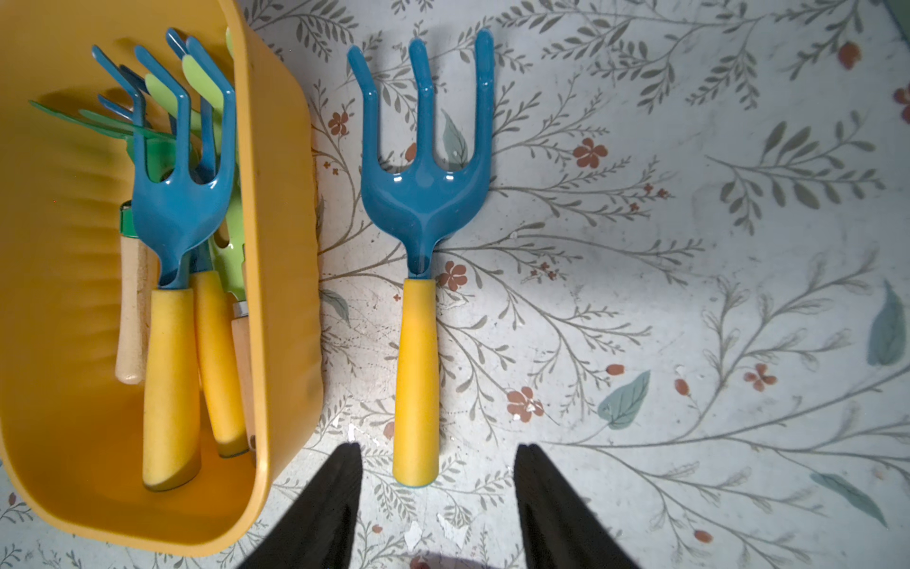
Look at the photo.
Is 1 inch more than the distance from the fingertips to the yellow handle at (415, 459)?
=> no
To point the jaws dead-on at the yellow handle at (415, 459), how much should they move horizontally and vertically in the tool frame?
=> 0.015 m left and 0.066 m down
